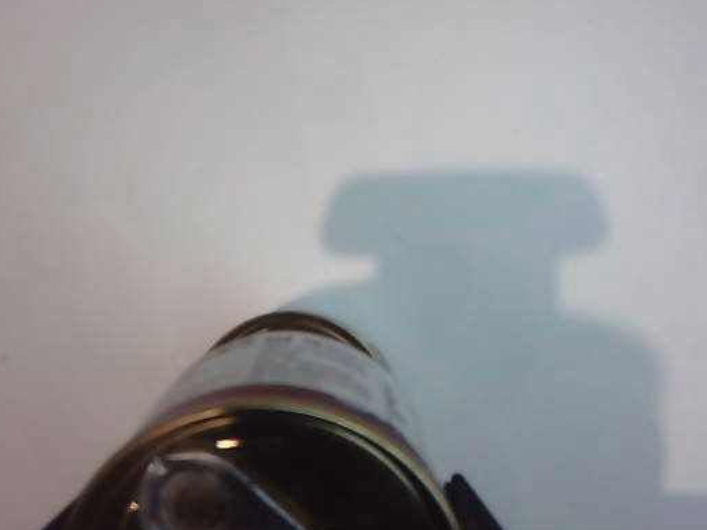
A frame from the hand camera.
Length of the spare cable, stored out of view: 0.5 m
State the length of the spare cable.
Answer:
0.5 m
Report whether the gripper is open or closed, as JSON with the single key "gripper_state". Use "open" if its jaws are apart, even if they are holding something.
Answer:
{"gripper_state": "open"}
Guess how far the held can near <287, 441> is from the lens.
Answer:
7.3 cm
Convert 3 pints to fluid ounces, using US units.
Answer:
48 US fluid ounces
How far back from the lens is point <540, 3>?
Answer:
20.5 cm
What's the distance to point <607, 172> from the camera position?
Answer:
19.5 cm
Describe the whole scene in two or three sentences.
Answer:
A can with a pale label and a pull tab is at the bottom of the view, with dark gripper parts on either side of it. Behind it is a plain, pale surface with a large bluish-grey shadow on the right.
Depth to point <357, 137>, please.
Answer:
20.6 cm
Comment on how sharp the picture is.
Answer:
The picture is soft and somewhat blurry, so the print on the label can't be read.
